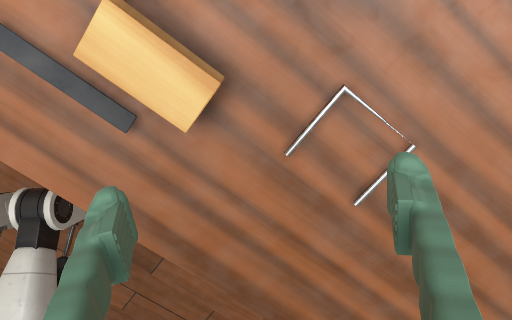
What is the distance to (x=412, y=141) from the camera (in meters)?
0.374

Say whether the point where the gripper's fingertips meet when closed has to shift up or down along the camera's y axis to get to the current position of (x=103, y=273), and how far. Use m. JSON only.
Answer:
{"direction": "down", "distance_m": 0.023}

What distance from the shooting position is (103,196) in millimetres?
162

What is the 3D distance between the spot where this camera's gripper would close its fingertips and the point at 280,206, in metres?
0.236

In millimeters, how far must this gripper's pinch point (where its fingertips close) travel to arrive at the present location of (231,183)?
224

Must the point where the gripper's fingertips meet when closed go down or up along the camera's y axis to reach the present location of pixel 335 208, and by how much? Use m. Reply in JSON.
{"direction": "down", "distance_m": 0.037}

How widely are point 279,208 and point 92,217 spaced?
273 millimetres

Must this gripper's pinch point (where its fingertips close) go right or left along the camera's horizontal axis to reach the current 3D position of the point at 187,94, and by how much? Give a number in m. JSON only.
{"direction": "left", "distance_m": 0.063}

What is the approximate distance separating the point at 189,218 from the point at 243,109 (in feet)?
0.484

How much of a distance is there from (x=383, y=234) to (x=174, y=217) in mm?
249

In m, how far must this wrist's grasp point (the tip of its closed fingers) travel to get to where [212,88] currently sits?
0.171

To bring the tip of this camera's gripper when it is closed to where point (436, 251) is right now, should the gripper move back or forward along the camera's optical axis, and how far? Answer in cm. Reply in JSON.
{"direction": "back", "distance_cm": 7.0}

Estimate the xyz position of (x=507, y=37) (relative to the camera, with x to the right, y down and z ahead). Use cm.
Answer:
(23.8, -11.6, 33.3)

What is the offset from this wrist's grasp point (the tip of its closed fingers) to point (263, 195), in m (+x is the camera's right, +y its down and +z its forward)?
(0.008, 0.022, 0.227)

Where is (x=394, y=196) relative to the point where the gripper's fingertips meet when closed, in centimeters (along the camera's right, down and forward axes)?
(5.4, -0.5, -3.8)

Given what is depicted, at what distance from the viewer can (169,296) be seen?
4.830ft

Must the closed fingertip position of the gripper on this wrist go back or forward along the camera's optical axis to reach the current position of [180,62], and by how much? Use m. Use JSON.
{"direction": "forward", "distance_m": 0.135}

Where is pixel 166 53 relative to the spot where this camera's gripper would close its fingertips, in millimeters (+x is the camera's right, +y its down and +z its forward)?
(-79, -112, 133)

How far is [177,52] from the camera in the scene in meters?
0.308

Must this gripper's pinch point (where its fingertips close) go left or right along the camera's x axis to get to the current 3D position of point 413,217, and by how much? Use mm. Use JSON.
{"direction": "right", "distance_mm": 57}
